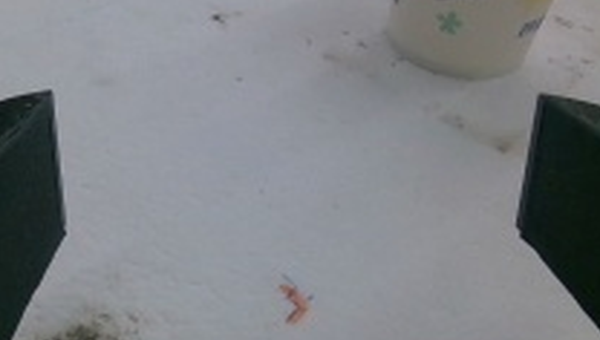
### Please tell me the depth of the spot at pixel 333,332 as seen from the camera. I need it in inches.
5.9 inches.

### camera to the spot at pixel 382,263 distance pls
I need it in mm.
166 millimetres.

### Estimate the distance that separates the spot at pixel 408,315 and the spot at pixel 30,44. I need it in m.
0.167 metres.

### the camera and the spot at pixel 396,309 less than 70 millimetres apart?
No.

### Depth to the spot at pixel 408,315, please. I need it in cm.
15.5 centimetres.

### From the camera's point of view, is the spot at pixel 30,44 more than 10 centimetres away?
Yes.

